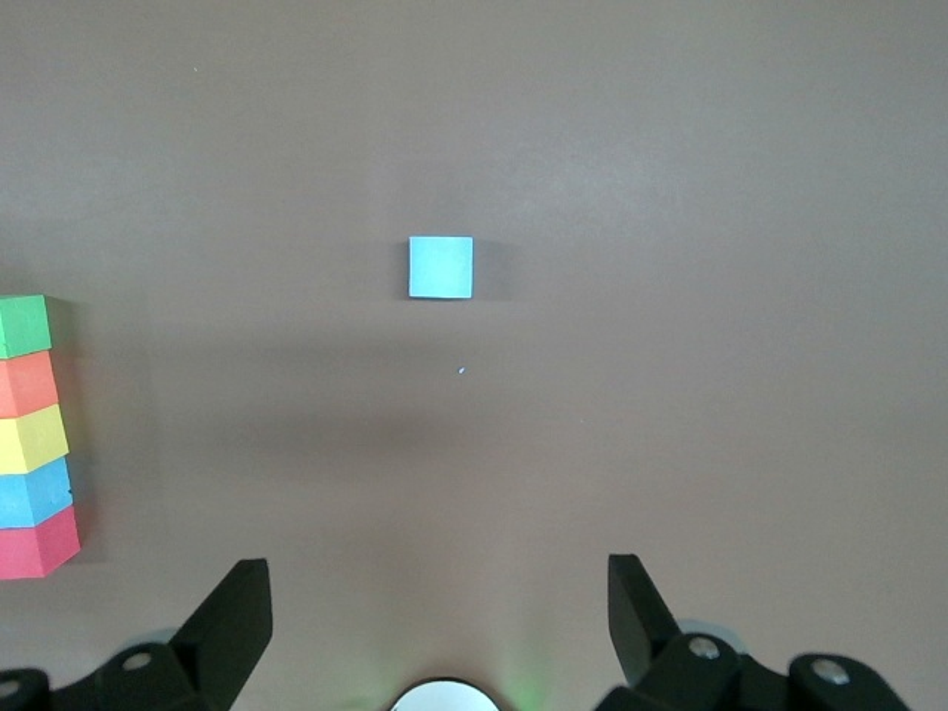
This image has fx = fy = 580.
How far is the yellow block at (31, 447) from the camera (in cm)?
62.5
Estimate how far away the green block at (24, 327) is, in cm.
61.1
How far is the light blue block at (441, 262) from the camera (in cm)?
56.1
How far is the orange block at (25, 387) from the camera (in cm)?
62.1
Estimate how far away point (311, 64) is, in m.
0.577
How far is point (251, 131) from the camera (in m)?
0.589
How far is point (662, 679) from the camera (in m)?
0.098
